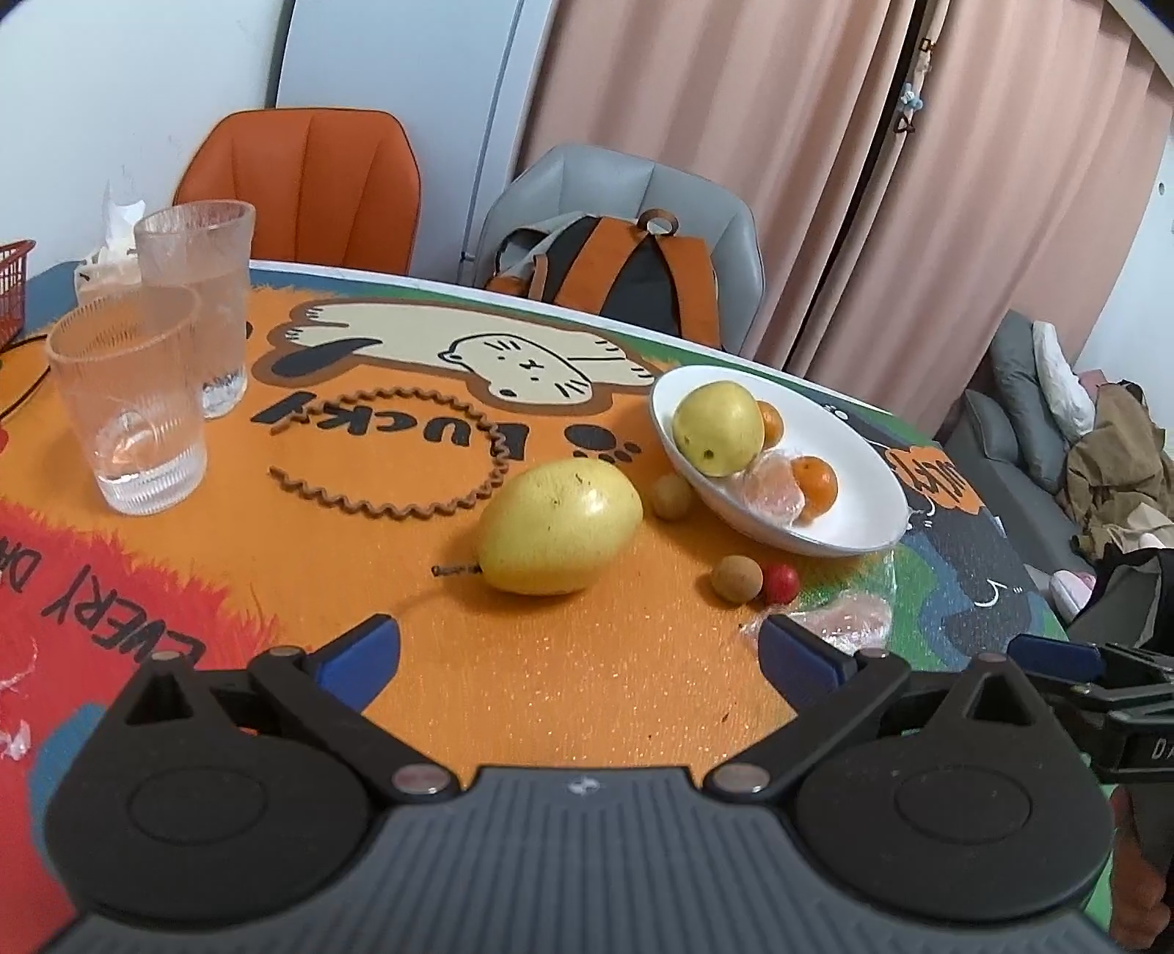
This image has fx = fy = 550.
From the lens, the backpack located at x=637, y=273 is about 77.3 centimetres away.
Looking at the yellow pear located at x=560, y=521 and the white plate located at x=866, y=518, the one further back is the white plate.
For the yellow pear located at x=560, y=521, the width is 7.1 centimetres.
